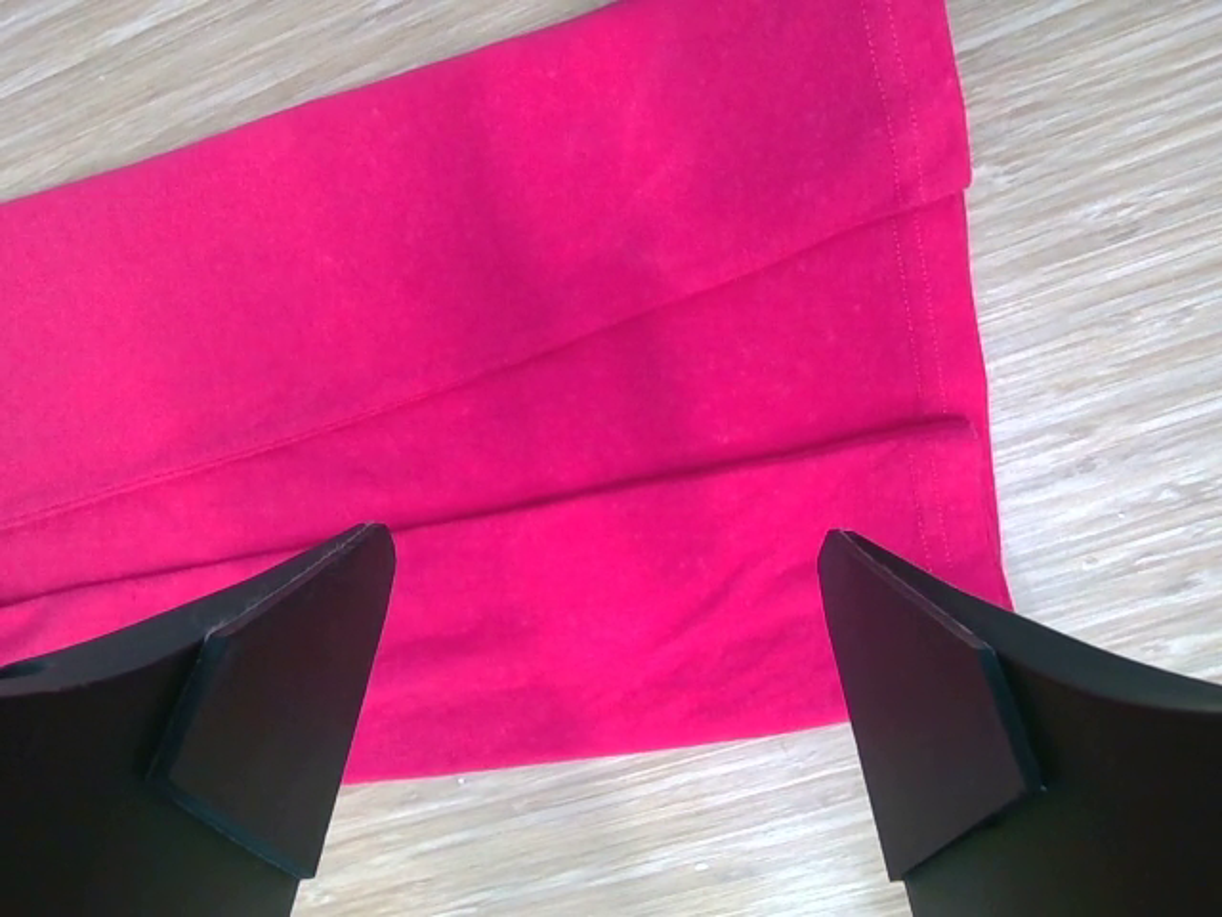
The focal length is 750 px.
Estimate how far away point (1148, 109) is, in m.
0.23
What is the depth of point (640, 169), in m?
0.25
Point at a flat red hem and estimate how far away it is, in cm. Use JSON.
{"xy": [573, 344], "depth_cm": 26.2}
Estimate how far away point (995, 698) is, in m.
0.08
